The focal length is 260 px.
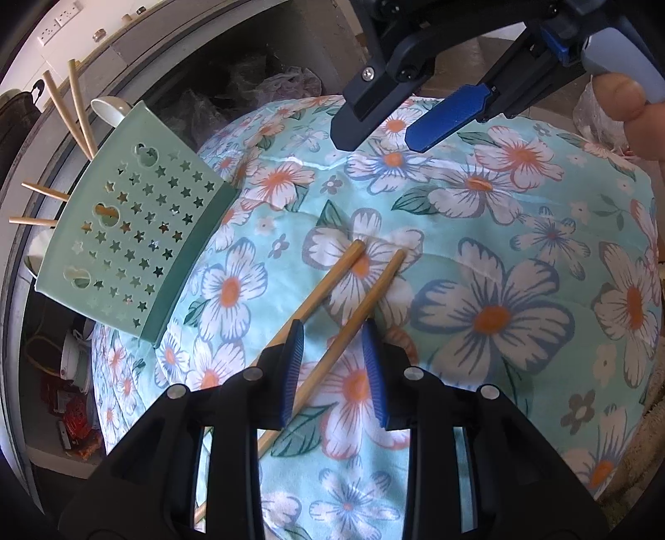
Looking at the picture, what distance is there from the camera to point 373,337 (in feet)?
0.324

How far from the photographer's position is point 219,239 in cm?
19.9

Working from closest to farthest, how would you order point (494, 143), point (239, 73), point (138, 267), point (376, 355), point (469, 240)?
1. point (376, 355)
2. point (469, 240)
3. point (494, 143)
4. point (138, 267)
5. point (239, 73)

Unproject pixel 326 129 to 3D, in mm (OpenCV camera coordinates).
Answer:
(-8, -138, 236)

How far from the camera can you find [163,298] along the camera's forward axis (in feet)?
0.669

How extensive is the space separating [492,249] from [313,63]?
667 millimetres

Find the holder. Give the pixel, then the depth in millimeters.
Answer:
[137,233], 173 millimeters

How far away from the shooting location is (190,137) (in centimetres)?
47.8

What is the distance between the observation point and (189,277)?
202 millimetres

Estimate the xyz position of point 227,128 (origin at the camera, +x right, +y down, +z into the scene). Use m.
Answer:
(-0.200, -0.255, 0.399)

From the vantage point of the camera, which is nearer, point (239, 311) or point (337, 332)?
point (337, 332)

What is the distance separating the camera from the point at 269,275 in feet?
0.527

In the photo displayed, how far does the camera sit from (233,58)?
0.507 metres

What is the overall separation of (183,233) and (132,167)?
3.22 inches

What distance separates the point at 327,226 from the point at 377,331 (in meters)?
0.081

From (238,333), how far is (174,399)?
9.2 centimetres

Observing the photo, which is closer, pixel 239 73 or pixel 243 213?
pixel 243 213

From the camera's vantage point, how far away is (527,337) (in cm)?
8.3
